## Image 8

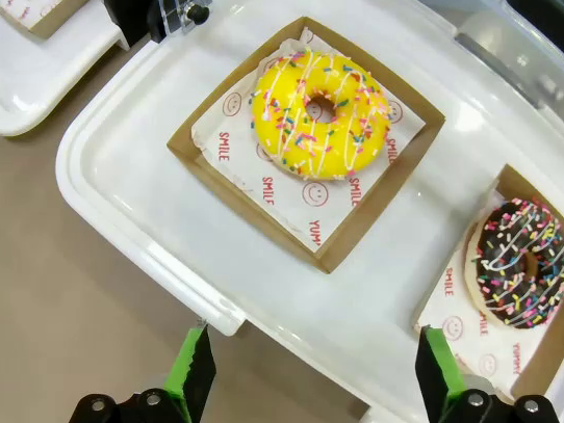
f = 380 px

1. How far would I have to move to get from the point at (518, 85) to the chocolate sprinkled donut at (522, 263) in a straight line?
~17 centimetres.
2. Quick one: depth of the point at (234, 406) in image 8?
~24 centimetres.
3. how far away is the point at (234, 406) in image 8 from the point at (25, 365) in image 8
~17 centimetres.
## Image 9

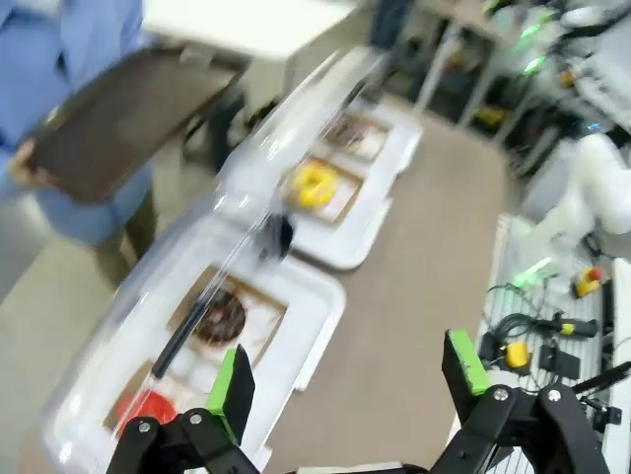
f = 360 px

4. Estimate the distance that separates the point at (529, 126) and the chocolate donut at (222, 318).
~290 centimetres.
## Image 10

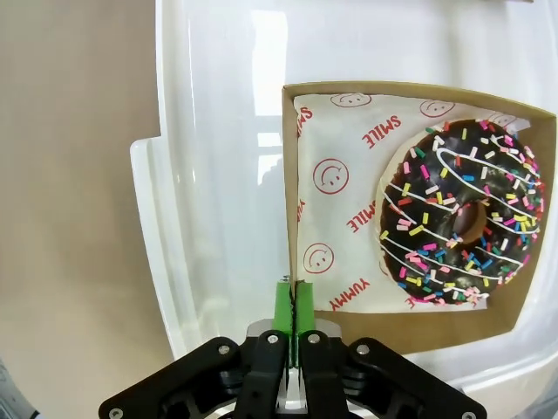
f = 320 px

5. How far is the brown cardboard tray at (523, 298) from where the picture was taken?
~15 centimetres.
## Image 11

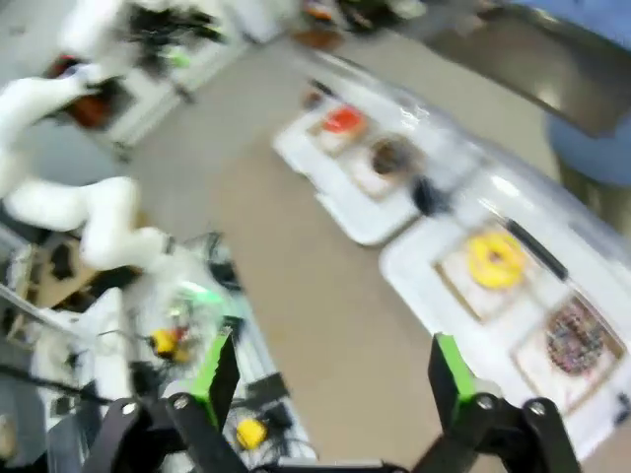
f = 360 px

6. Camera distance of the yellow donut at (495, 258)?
~52 centimetres.
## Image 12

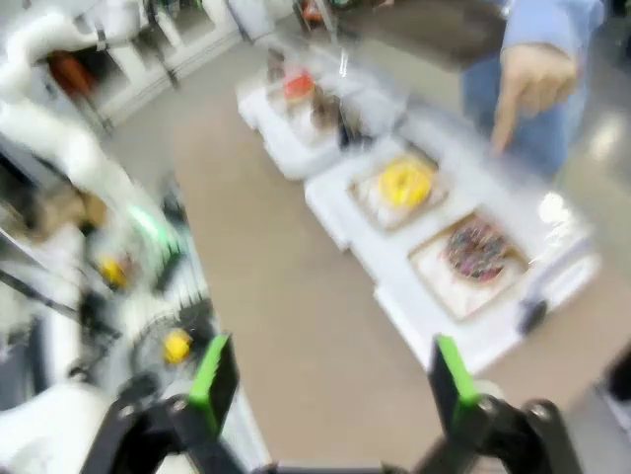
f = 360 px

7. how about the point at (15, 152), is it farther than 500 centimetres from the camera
No.
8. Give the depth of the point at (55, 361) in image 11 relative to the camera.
~98 centimetres.
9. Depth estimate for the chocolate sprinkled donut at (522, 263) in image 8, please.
~23 centimetres.
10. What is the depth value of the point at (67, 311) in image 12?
~63 centimetres.
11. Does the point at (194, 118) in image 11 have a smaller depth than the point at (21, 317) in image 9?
No.
